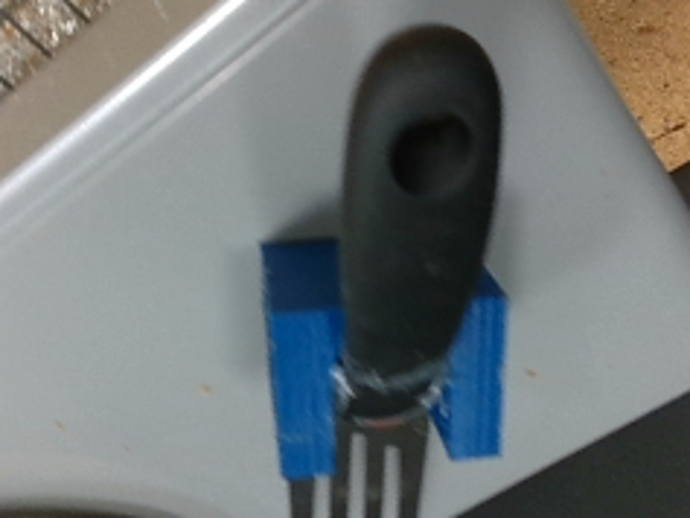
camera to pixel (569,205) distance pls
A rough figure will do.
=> 22 cm
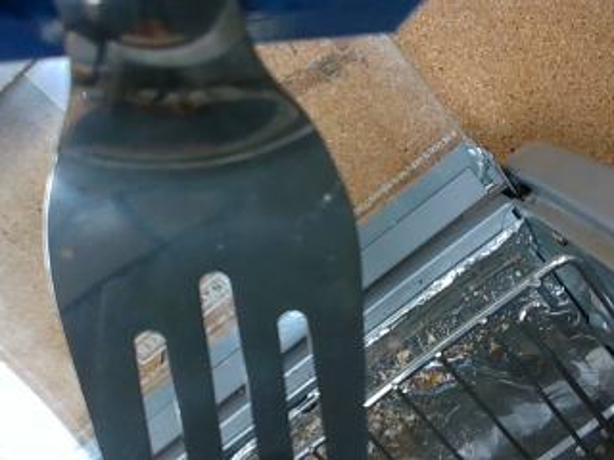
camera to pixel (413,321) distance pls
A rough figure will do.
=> 24 cm
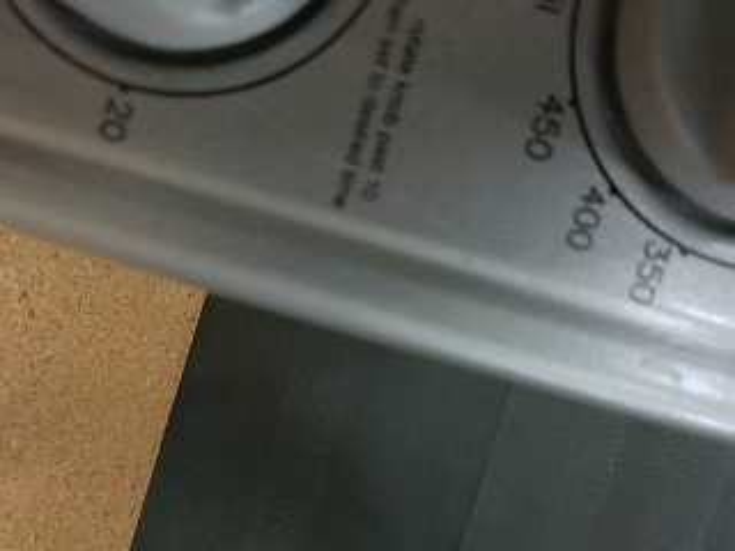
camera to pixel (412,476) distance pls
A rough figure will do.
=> 42 cm
